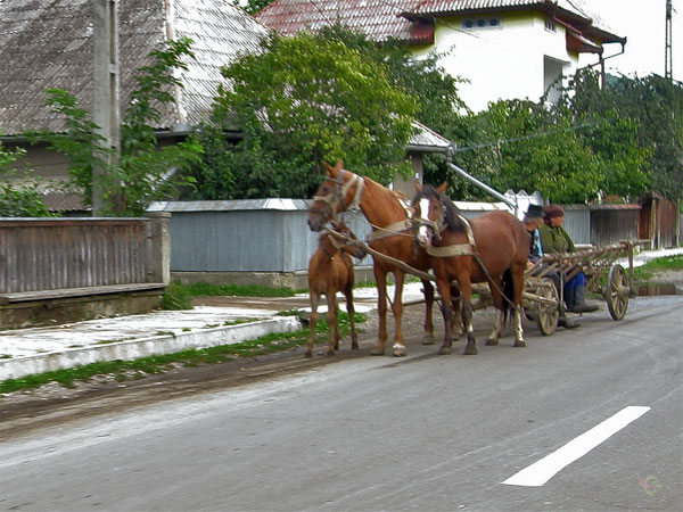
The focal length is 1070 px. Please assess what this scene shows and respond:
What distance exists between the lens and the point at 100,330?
14.2 m

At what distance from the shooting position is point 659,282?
1078 inches

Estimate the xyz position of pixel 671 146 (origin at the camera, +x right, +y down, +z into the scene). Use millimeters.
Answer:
(12855, -4285, 41688)

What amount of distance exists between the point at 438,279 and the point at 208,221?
34.7ft

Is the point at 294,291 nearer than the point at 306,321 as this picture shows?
No

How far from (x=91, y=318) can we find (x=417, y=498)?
1037cm

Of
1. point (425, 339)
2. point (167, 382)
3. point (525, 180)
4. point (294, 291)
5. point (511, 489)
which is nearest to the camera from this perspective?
point (511, 489)

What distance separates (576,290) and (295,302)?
5.90m

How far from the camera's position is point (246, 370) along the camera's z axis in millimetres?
12219

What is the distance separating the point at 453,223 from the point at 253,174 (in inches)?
398

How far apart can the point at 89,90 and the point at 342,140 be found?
6963 millimetres

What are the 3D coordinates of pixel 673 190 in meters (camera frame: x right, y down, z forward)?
(13.30, -2.62, 42.84)

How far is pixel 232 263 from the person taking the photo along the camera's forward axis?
74.2ft

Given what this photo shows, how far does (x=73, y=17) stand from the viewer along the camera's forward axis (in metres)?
28.7

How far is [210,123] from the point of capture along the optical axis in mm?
23438

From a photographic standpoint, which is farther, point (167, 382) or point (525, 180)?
point (525, 180)

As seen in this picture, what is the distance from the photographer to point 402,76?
32.4m

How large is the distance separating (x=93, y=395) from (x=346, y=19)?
37.0m

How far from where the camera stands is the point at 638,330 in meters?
15.5

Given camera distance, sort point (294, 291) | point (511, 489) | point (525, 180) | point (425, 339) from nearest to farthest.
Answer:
point (511, 489) → point (425, 339) → point (294, 291) → point (525, 180)

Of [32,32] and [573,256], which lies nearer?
[573,256]

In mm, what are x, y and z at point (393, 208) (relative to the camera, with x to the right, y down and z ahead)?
(628, -573, 12961)

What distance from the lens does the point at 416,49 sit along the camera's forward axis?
148 feet
